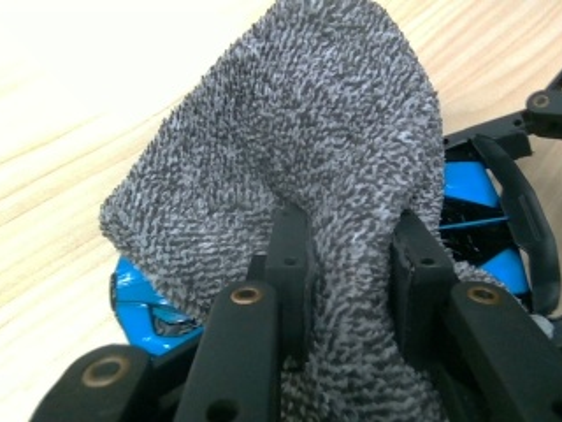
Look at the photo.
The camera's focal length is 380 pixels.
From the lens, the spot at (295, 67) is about 95 millimetres away.
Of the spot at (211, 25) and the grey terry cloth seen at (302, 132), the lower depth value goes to the grey terry cloth seen at (302, 132).
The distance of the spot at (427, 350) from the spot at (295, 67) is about 71 millimetres.
